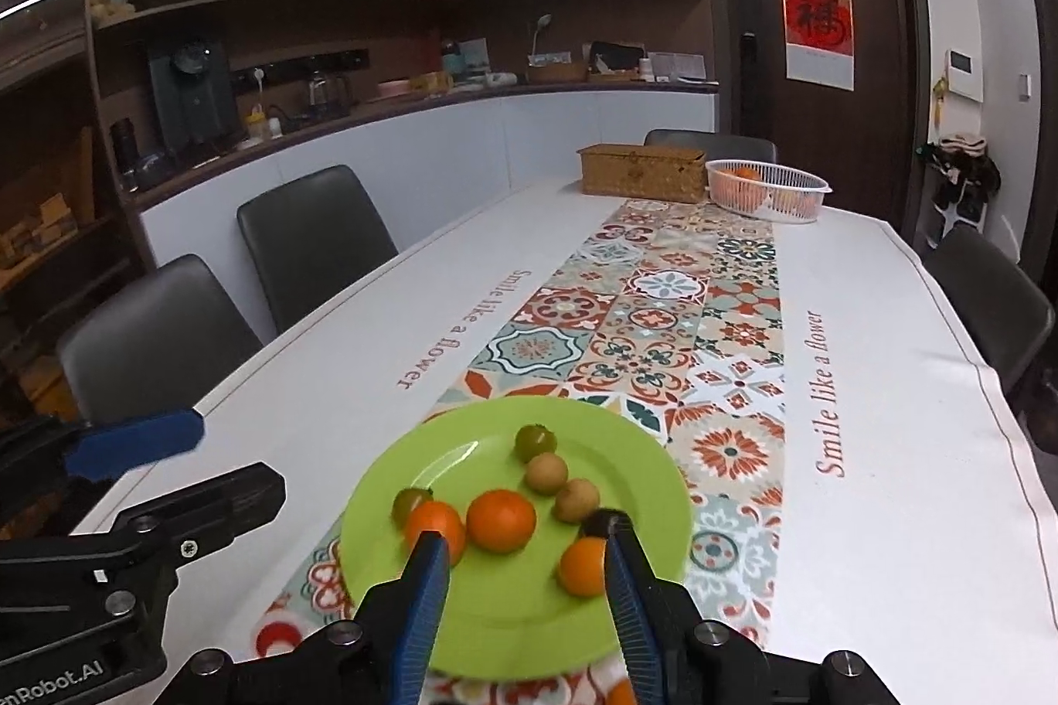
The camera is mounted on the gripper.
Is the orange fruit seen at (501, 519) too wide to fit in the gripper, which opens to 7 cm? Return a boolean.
False

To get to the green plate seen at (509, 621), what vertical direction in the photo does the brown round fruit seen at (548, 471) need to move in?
Down.

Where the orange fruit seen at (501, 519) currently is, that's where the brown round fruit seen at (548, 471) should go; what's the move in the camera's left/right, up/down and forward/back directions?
Left 2.8 cm, down 2.4 cm, back 3.7 cm.

